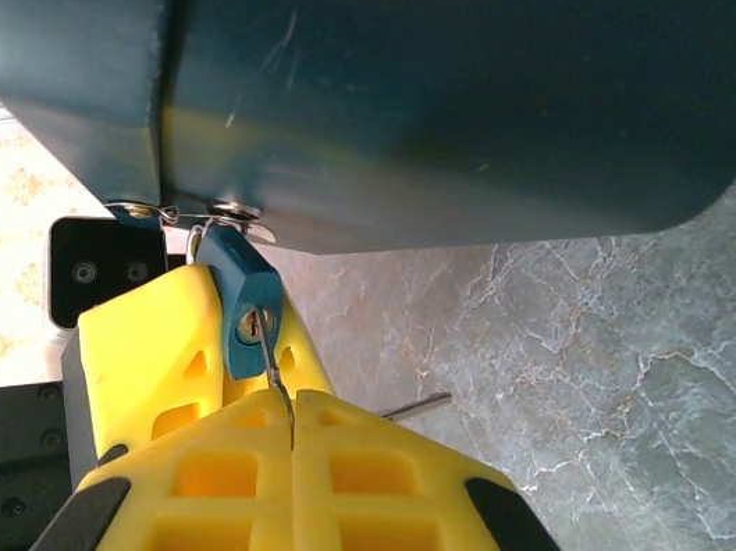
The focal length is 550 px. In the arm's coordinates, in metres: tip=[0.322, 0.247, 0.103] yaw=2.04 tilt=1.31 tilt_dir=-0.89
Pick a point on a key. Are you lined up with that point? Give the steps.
Key: at (267, 347)
Where the gripper would land, going straight down: (704, 313)
Offset right in the picture: about -0.019 m
Offset up in the picture: about -0.004 m
Picture right, in the arm's axes = (cos(yaw), sin(yaw)) = (cos(2.04), sin(2.04)) = (-0.452, 0.892)
Picture up, in the arm's axes = (-sin(yaw), cos(yaw)) = (-0.892, -0.452)
Move = offset right * picture right + offset up * picture up = -0.019 * (-0.452, 0.892) + (-0.004) * (-0.892, -0.452) = (0.012, -0.015) m
Goal = tip + move = (0.322, 0.247) + (0.012, -0.015) = (0.334, 0.232) m
Distance to move = sqrt(0.012^2 + (-0.015)^2) = 0.019 m
Lined up (within 0.02 m)? 0.019 < 0.02, so yes
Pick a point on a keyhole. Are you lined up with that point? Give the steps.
Keyhole: at (246, 326)
Where the gripper would land, going straight down: (704, 313)
Offset right in the picture: about -0.022 m
Offset up in the picture: about 0.001 m
Picture right, in the arm's axes = (cos(yaw), sin(yaw)) = (cos(2.04), sin(2.04)) = (-0.452, 0.892)
Picture up, in the arm's axes = (-sin(yaw), cos(yaw)) = (-0.892, -0.452)
Move = offset right * picture right + offset up * picture up = -0.022 * (-0.452, 0.892) + 0.001 * (-0.892, -0.452) = (0.009, -0.020) m
Goal = tip + move = (0.322, 0.247) + (0.009, -0.020) = (0.331, 0.227) m
Distance to move = sqrt(0.009^2 + (-0.020)^2) = 0.022 m
Lined up (within 0.02 m)? 0.022 >= 0.02, so no
